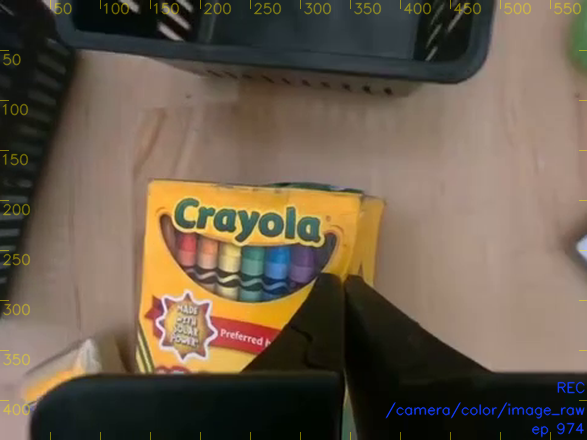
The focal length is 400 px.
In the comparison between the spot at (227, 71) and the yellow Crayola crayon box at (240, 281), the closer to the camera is the yellow Crayola crayon box at (240, 281).
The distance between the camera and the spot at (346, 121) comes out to 146 millimetres.
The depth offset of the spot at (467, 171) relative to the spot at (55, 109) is -28 millimetres.
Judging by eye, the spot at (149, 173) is 163 millimetres from the camera.
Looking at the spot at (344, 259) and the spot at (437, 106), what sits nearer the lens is the spot at (344, 259).
